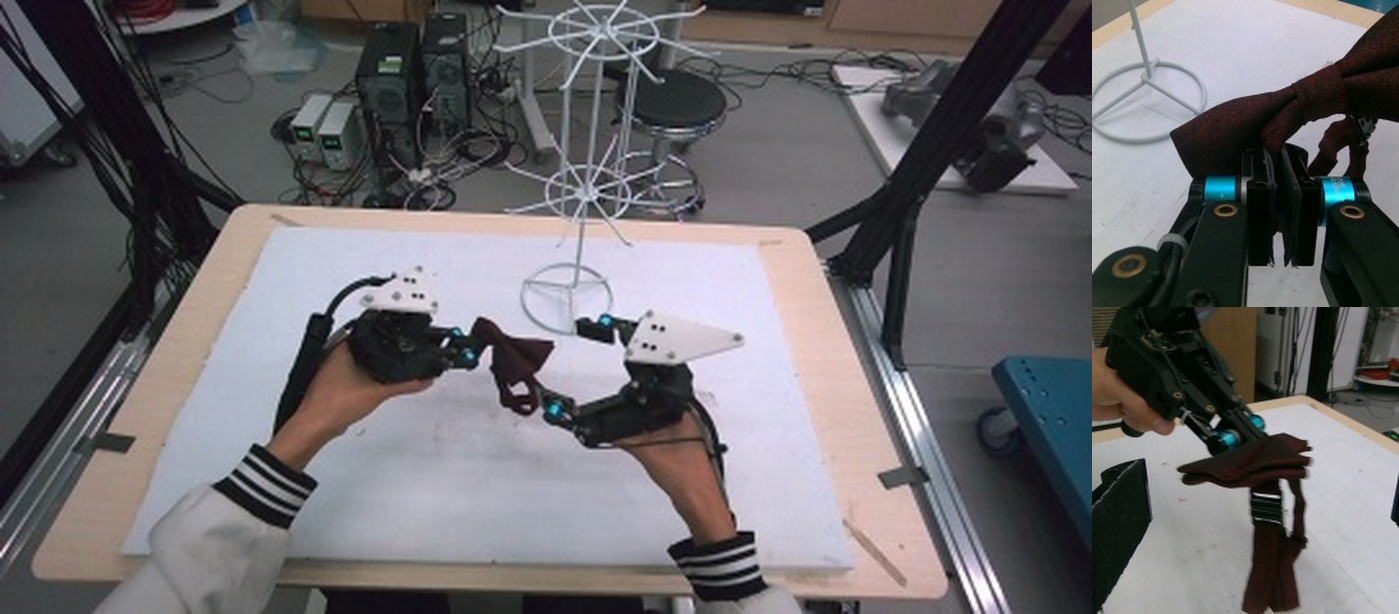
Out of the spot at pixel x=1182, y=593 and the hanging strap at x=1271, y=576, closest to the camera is the hanging strap at x=1271, y=576.
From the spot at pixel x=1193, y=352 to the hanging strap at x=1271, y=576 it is 6.1 inches.
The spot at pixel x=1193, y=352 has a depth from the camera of 7.7 inches.
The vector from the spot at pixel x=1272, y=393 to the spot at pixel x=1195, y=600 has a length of 91.5 inches.
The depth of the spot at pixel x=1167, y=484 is 15.8 inches.
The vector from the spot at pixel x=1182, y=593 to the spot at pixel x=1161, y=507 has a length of 5.1 inches.
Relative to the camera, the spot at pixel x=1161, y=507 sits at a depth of 14.1 inches.
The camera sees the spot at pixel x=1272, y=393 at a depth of 96.3 inches.
